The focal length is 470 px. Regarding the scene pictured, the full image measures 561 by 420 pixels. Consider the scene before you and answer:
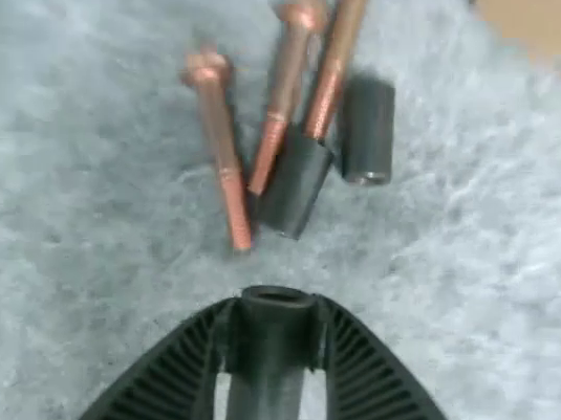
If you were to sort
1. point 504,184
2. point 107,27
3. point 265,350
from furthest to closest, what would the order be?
point 107,27
point 504,184
point 265,350

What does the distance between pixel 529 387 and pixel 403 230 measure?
0.070 m

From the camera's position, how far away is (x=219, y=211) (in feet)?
0.601

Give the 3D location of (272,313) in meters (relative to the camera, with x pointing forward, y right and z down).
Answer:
(0.113, -0.002, 0.025)

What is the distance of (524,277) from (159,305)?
5.32 inches

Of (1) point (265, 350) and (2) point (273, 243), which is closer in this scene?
(1) point (265, 350)

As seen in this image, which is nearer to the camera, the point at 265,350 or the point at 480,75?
the point at 265,350

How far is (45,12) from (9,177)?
2.71 inches

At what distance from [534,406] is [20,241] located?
20.2 cm

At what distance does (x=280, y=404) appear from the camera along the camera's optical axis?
0.116 metres

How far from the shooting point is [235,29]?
0.188 metres

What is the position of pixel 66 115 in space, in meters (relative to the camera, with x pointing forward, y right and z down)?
(0.193, -0.085, -0.038)

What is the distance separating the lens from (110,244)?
0.187m

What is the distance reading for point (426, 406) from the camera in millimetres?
85

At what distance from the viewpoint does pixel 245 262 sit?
0.180 meters

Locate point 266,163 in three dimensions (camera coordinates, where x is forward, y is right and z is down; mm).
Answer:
(176, -5, -17)

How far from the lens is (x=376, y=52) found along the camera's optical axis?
18.1 cm

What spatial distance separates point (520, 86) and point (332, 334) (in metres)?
0.125

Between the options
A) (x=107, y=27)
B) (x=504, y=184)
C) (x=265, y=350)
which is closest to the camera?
(x=265, y=350)

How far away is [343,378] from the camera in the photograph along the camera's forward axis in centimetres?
9.6

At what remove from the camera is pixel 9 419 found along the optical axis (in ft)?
0.602

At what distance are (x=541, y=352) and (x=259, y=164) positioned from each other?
4.76 inches
